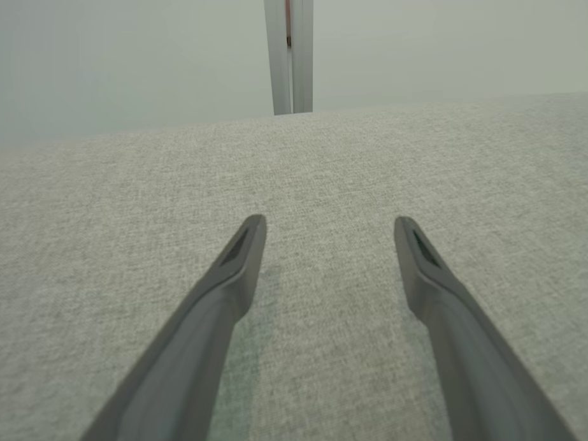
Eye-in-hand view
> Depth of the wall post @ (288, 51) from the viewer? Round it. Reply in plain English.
Around 52 cm.
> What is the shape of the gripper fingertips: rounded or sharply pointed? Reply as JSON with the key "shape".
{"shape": "rounded"}
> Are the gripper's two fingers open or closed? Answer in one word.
Open
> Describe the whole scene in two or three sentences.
Two dark grey gripper fingers reach in from the bottom of the photo over a flat, speckled grey surface that looks like fabric. Nothing is between the fingers, and no loose objects are on the surface. Behind it is a plain pale background with an upright, light-coloured post or frame near the middle.
